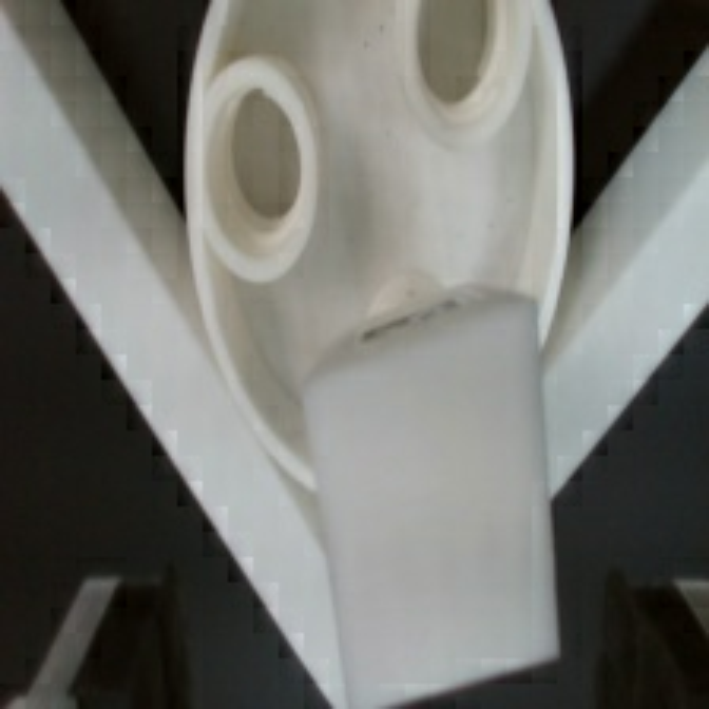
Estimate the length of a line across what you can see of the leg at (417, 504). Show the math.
True size: about 3.6 cm
Endpoints: (324, 518), (547, 485)
Size in the image = sqrt((547 - 324)^2 + (518 - 485)^2) = 225 px
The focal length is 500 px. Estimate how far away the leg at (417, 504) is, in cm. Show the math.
Depth = focal length * true size / size in the image = 500 * 3.6 / 225 = 8.0 cm
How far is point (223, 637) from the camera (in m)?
0.19
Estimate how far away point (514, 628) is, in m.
0.09
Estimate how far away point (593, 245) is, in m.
0.15
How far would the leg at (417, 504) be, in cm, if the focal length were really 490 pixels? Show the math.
Depth = focal length * true size / size in the image = 490 * 3.6 / 225 = 7.8 cm
